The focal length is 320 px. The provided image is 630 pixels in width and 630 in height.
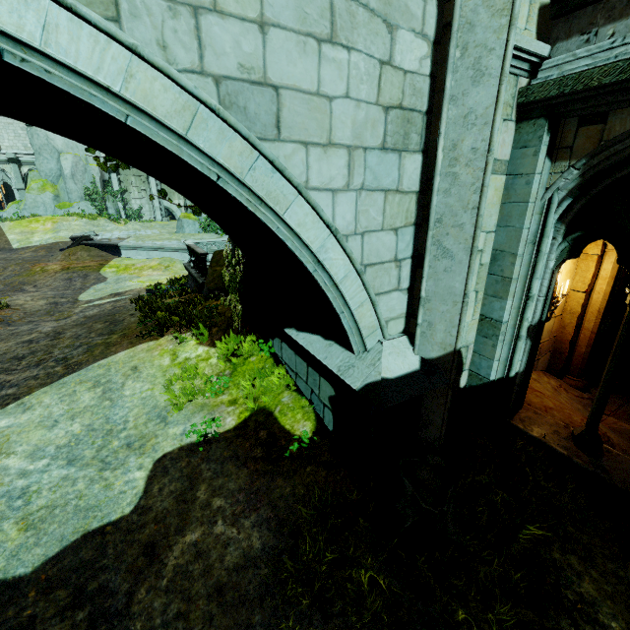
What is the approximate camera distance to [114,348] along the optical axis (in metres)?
8.15

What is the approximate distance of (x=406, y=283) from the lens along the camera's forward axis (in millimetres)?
4355

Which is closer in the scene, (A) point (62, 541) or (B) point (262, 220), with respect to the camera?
(B) point (262, 220)

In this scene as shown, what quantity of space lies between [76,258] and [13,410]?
1635 cm

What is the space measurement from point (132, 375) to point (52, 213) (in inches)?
1265

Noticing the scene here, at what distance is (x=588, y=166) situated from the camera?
145 inches

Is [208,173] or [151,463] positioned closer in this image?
[208,173]

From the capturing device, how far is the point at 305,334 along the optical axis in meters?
5.45

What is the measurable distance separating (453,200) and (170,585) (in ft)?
18.1

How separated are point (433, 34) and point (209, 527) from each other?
648 cm

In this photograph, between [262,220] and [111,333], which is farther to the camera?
[111,333]

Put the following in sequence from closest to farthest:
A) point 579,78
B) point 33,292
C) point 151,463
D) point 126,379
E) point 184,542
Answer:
point 579,78 < point 184,542 < point 151,463 < point 126,379 < point 33,292

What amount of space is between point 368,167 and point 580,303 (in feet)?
18.2

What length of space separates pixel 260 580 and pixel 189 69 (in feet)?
16.8

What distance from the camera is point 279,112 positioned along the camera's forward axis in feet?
9.48

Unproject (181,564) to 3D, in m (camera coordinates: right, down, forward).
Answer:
(-1.62, 3.02, 3.82)

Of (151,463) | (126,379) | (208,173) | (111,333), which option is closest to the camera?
(208,173)

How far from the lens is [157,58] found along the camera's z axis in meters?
2.30

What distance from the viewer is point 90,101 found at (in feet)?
7.60

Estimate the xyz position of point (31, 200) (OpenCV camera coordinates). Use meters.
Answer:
(-25.75, -10.43, 28.66)

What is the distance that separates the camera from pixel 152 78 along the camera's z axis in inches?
92.7

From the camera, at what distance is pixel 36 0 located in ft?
6.47

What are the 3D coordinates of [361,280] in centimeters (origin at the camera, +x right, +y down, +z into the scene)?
(58, -43, 390)
